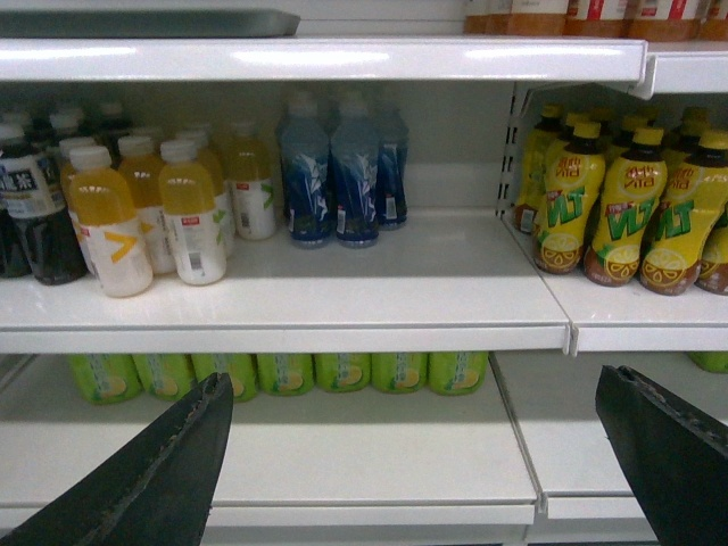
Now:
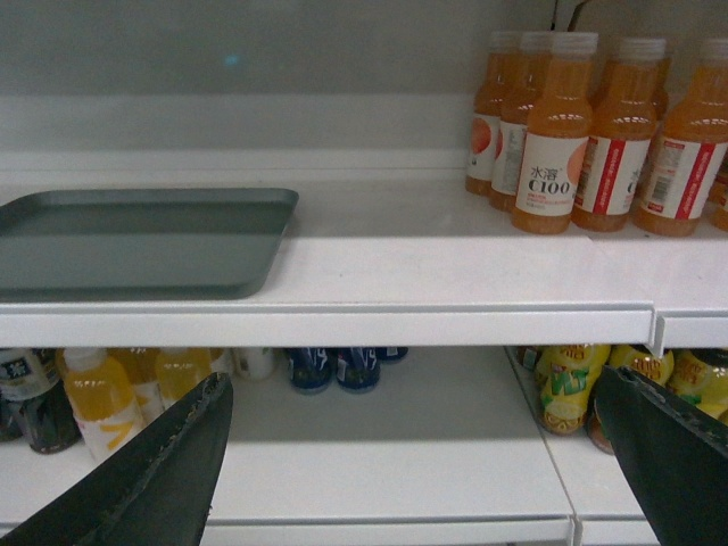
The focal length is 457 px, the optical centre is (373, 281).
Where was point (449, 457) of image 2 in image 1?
[448, 289]
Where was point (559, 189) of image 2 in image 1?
out of view
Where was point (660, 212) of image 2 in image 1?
[654, 20]
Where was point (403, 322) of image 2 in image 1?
[401, 58]
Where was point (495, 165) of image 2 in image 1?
out of view
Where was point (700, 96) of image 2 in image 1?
out of view
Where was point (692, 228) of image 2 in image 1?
[686, 36]
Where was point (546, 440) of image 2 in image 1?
[543, 279]
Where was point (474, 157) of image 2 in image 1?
out of view
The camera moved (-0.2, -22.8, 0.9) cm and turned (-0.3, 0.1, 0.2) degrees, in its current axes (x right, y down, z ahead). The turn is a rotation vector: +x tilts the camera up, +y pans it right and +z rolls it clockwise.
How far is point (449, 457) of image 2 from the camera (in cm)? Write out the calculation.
In image 1: (448, 289)
Lens distortion: small
Corrected for the turn = (448, 289) rotated by (0.3, -0.1, -0.2) degrees = (447, 286)
Disparity in y = 286 - 457 = -171 px
Pixels from centre = 286 - 281 = 5 px
Depth = (focal length * move down - pixels from centre * move ahead) / disparity = (457 * (-22.8) - 5 * 0.9) / (-171) = (-10419.6 - 4.5) / (-171) = -10424.1 / (-171) = 61.0 cm
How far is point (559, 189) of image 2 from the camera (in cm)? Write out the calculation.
In image 1: out of view, so can't triangulate
Estimated depth: about 48.3 cm
